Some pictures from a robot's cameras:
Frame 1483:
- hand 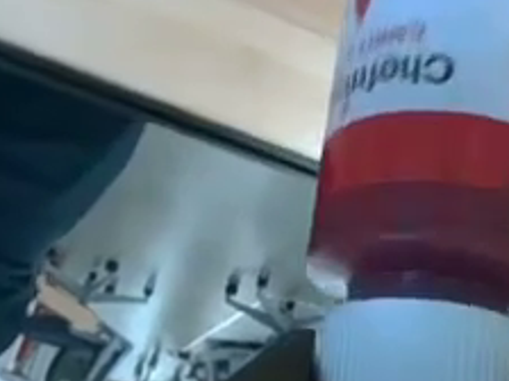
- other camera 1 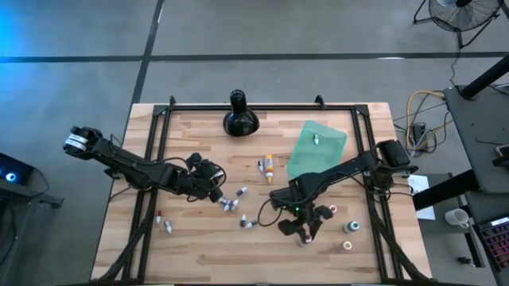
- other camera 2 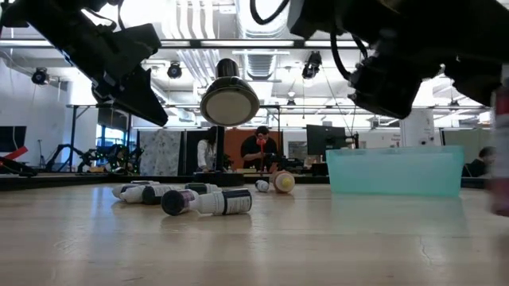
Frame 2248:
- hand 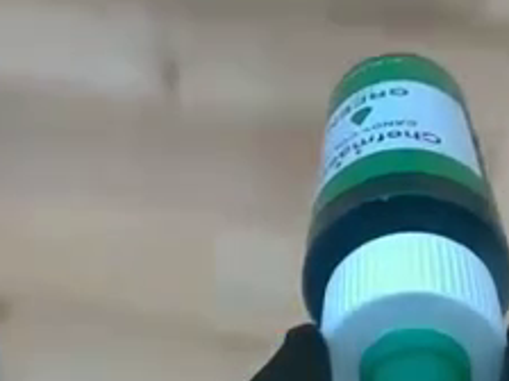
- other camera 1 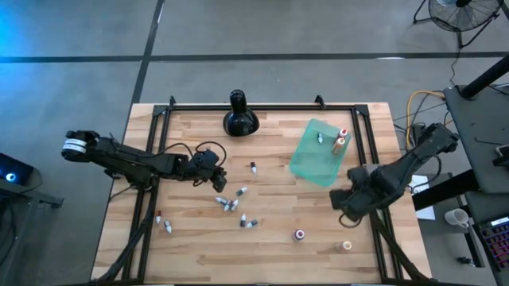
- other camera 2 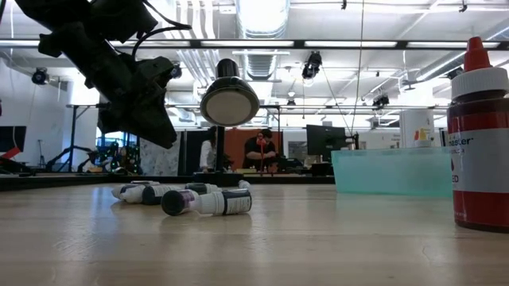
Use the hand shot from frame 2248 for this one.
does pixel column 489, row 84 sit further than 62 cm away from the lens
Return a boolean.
false
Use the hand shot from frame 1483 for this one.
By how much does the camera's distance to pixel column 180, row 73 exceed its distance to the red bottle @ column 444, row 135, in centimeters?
approx. 14.3 cm
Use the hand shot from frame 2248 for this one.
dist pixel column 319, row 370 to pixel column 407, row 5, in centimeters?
approx. 20.3 cm
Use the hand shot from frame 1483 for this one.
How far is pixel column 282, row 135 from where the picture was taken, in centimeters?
approx. 25.1 cm
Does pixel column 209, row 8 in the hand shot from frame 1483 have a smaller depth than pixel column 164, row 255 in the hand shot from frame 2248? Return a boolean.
true
